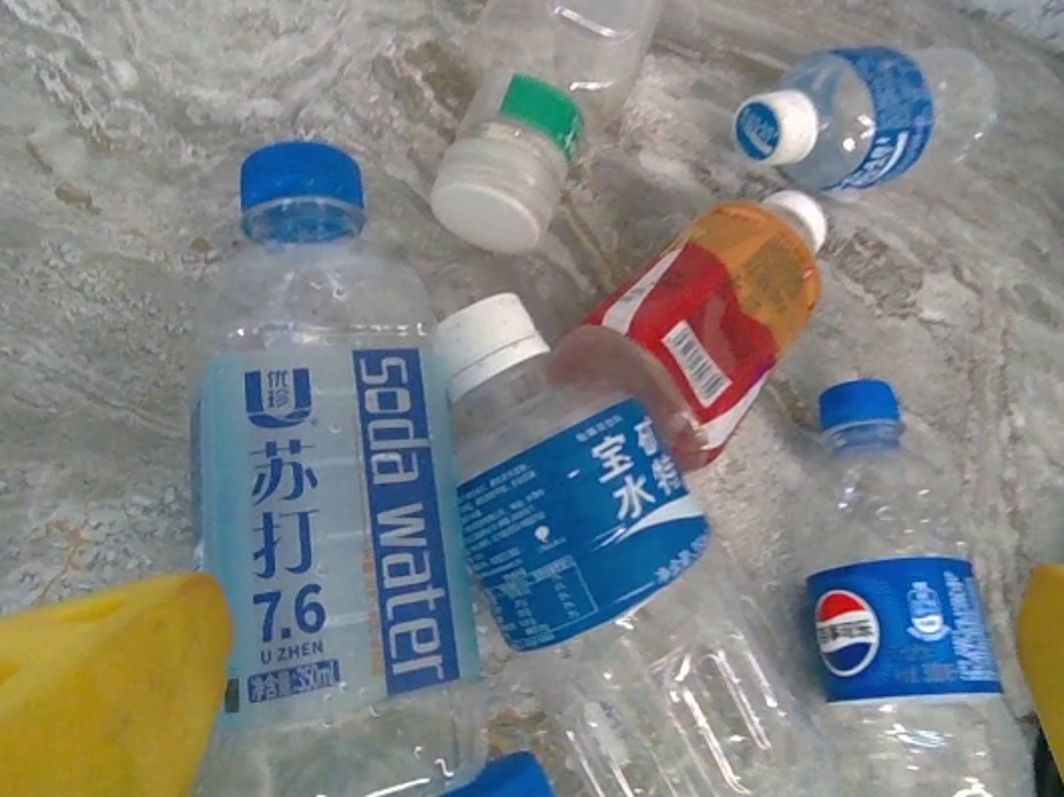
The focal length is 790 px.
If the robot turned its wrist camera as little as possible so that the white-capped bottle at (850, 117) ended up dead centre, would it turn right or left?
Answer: right
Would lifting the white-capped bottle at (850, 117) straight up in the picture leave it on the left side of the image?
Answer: no
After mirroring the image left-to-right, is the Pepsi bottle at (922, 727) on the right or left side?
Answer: left
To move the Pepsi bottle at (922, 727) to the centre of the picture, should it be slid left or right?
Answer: left
